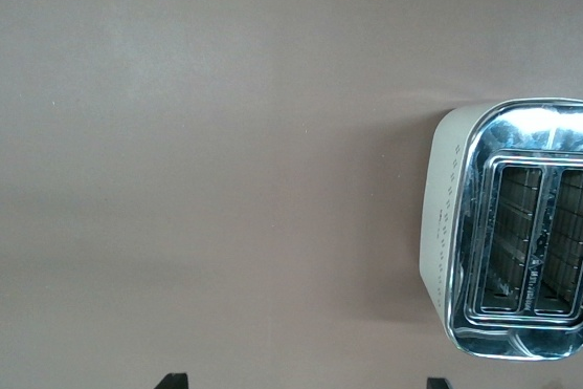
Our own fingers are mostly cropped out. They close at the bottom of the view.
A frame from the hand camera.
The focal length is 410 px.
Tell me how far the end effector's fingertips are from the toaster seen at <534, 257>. 29.1 centimeters.
